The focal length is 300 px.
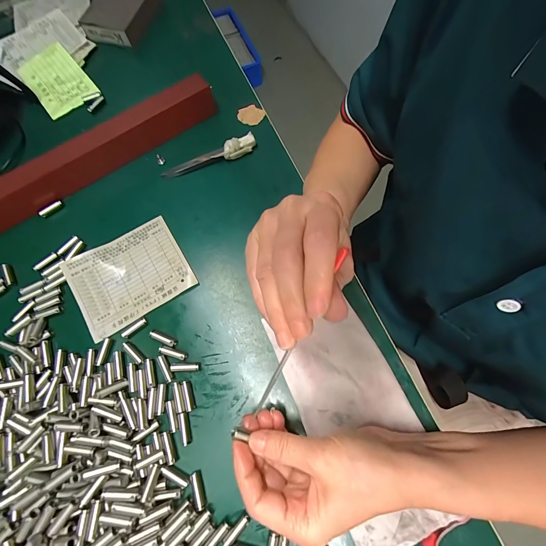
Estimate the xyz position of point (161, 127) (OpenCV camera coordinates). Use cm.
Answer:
(-12.2, -16.0, 33.5)

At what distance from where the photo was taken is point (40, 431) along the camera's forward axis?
0.244 m

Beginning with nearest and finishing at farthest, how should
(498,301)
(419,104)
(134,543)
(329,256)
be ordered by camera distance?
1. (329,256)
2. (498,301)
3. (419,104)
4. (134,543)

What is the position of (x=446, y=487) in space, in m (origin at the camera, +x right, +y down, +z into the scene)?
(0.105, 0.130, 0.185)

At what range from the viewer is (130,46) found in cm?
39.8

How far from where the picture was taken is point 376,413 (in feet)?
0.811

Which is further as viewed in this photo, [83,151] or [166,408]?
[83,151]

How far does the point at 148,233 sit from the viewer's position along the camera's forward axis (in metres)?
0.315

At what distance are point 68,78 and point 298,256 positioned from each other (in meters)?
0.424

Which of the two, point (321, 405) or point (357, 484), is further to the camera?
point (321, 405)

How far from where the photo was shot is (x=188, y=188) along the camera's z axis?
0.333m

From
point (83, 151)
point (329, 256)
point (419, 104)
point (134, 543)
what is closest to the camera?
point (329, 256)

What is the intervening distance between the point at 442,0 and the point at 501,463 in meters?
0.290

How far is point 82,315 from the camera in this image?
0.291m

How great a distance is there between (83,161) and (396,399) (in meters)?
0.375

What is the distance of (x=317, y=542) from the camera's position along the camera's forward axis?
7.10 inches

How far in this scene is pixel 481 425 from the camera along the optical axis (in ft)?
1.221

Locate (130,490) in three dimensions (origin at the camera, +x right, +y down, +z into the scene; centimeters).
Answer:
(-10.7, 16.4, 22.9)

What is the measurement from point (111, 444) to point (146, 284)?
13.8cm

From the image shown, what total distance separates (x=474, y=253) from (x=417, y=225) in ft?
0.190

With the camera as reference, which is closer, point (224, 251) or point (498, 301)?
point (498, 301)

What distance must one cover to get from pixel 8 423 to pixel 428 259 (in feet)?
1.173

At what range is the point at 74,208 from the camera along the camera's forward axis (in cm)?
33.3
